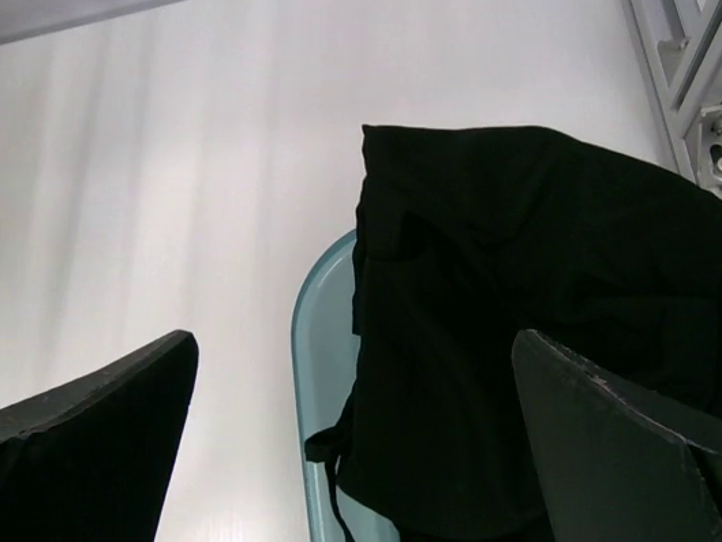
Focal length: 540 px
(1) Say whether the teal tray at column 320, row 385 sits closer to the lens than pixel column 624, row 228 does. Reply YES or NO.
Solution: NO
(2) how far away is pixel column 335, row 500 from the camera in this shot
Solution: It's roughly 324 millimetres from the lens.
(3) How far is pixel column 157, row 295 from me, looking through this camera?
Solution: The camera is 496 millimetres from pixel column 157, row 295.
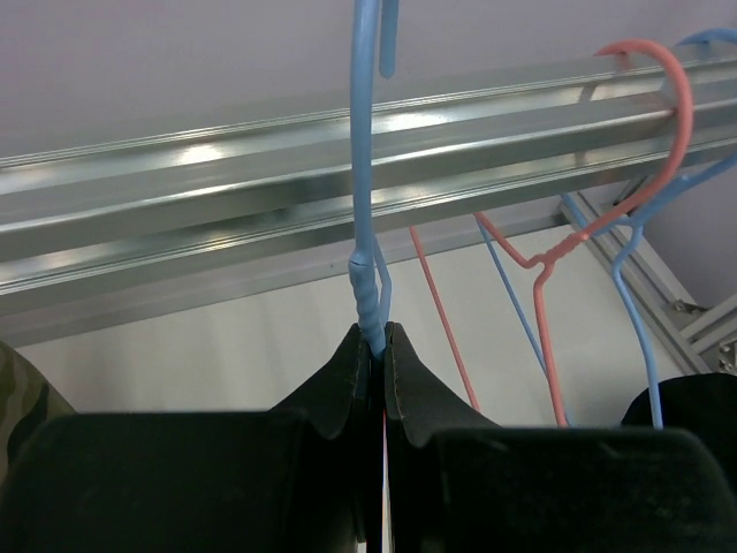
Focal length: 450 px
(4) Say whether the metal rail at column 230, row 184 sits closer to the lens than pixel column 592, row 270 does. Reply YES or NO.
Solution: YES
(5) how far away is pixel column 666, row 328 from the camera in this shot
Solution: It's roughly 651 millimetres from the lens.
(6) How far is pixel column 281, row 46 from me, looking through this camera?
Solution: The camera is 395 millimetres from pixel column 281, row 46.
